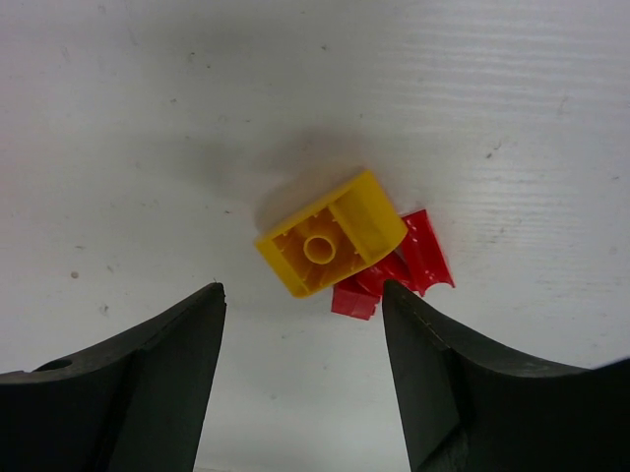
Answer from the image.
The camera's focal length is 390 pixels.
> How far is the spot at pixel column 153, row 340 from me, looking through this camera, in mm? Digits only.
89
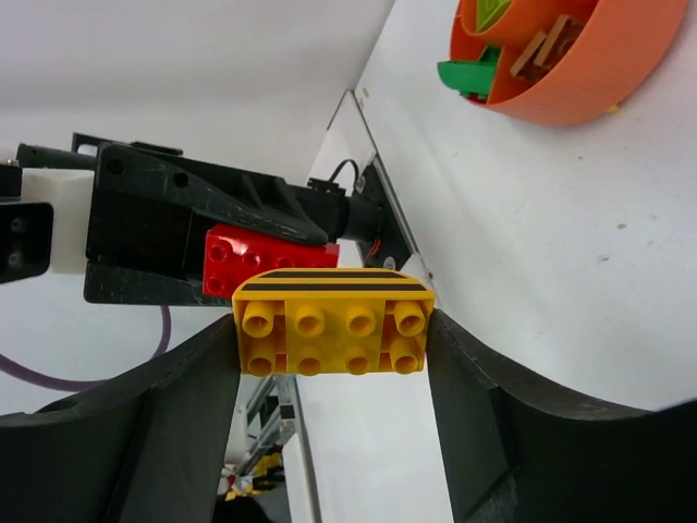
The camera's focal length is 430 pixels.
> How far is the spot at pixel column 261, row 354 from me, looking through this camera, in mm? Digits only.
132
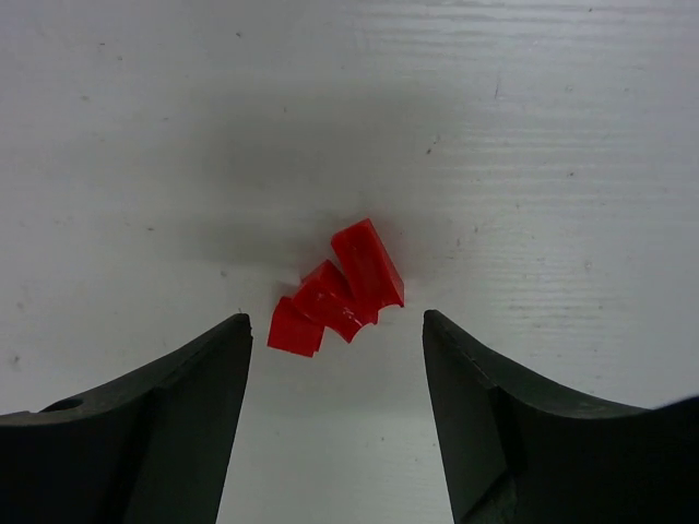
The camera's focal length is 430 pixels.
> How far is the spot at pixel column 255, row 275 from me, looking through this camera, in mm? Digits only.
181
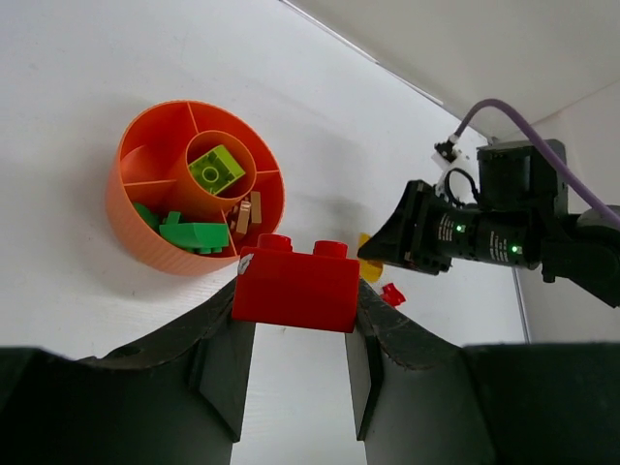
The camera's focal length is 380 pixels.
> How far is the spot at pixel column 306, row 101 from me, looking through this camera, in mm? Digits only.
569
